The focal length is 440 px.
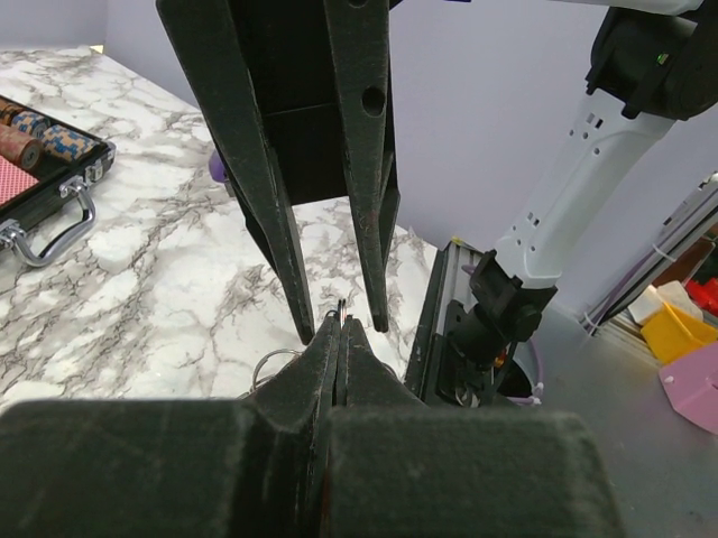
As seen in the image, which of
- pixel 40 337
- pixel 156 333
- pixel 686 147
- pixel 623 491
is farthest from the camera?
pixel 686 147

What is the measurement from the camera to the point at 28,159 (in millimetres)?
438

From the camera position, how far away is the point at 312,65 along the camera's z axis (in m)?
0.15

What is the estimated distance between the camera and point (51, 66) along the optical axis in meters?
0.65

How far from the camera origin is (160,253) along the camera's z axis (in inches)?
18.23

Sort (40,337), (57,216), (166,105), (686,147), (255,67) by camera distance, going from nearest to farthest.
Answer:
(255,67) → (40,337) → (57,216) → (686,147) → (166,105)

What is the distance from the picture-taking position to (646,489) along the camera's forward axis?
0.53 meters

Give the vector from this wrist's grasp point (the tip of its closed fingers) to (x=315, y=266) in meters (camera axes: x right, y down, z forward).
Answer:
(-0.054, -0.029, 0.426)

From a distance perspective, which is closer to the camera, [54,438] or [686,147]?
[54,438]

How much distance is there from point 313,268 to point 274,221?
0.42 m

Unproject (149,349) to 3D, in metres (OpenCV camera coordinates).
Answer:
(-0.181, 0.064, 0.372)

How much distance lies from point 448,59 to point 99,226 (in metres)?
0.55

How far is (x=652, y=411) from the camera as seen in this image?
2.242 ft

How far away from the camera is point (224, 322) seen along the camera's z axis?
0.43 meters

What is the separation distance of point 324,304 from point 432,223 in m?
0.37

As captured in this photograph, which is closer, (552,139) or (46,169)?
(46,169)

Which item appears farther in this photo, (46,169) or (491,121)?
(491,121)

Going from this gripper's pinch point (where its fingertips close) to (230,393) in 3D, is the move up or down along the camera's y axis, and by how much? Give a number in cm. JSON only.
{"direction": "down", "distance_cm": 8.4}

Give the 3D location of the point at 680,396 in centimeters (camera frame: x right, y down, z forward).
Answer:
(52.9, 20.2, 72.1)

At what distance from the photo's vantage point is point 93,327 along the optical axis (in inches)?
14.29

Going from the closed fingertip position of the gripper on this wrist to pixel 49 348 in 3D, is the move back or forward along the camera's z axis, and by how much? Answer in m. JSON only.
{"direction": "forward", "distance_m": 0.184}

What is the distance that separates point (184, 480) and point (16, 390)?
0.36m

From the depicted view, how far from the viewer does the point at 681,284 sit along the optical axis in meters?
0.98

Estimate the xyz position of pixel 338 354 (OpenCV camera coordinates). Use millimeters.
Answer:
(-6, 20, 109)

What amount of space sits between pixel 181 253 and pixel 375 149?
38.5cm

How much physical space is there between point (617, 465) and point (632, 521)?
2.88 inches

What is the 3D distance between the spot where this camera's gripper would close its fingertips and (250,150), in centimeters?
6.8
